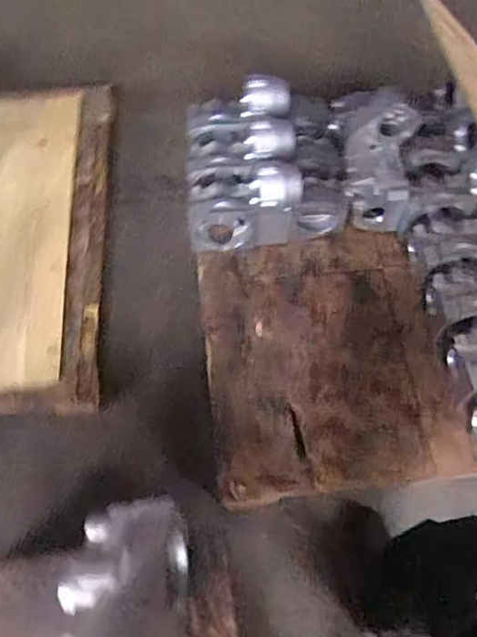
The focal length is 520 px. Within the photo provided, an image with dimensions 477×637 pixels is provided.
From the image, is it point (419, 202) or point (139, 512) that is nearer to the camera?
point (139, 512)

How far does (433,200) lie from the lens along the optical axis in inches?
48.99

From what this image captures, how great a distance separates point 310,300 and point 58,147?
2.953 feet

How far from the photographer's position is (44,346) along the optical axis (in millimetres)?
1377

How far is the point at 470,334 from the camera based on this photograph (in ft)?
3.916

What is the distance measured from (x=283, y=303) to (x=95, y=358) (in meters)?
0.519

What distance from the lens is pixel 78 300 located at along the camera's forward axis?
4.628ft

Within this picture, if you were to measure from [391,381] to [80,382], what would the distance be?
788 mm

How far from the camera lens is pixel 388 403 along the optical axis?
1.257 meters

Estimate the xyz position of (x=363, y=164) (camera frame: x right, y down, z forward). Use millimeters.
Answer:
(316, -390, 1284)

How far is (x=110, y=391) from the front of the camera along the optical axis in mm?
1411

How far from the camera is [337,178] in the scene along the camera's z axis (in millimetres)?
1337

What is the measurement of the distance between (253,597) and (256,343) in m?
0.572

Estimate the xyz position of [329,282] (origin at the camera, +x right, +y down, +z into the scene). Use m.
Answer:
(0.245, -0.098, 1.392)

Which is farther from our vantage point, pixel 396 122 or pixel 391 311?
pixel 391 311

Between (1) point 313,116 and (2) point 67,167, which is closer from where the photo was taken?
(1) point 313,116

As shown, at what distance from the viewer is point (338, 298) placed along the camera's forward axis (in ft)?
4.524

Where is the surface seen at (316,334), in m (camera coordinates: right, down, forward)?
(0.203, 0.041, 1.366)

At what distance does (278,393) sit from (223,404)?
0.453 feet

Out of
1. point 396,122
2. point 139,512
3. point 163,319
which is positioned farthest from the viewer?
point 163,319

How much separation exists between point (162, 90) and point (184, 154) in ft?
0.634

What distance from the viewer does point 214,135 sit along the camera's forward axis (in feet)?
4.618

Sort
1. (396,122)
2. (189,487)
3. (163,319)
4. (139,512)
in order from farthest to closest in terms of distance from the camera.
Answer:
(163,319) → (189,487) → (396,122) → (139,512)
